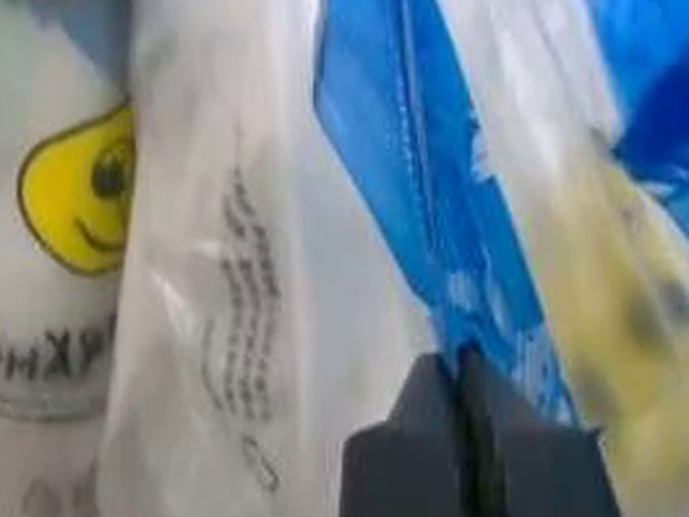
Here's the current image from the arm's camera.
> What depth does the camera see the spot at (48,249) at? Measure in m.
It's about 0.350 m away.
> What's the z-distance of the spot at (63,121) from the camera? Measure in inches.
Depth: 13.1 in.
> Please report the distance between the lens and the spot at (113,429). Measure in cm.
Looks like 36.2 cm.
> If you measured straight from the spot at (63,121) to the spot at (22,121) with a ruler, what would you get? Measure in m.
Estimated: 0.015 m.
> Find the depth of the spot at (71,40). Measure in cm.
32.0 cm or so.
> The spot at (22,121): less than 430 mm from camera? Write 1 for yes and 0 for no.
1
